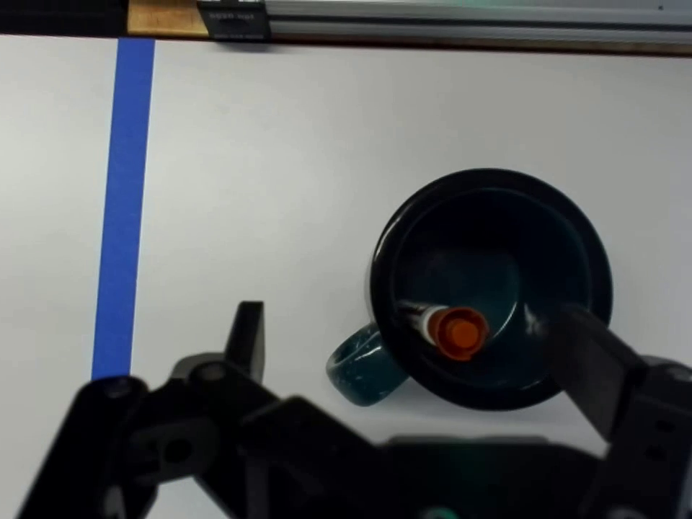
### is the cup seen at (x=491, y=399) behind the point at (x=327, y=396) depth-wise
No

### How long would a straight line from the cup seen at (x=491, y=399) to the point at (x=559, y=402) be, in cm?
Close to 11.5 cm.

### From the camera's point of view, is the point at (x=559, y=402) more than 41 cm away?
No

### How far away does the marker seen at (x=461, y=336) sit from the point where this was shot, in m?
0.187 m or so.

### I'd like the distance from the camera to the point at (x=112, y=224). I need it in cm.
The camera is 31.9 cm from the point at (x=112, y=224).

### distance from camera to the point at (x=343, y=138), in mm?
Estimated at 328 mm.

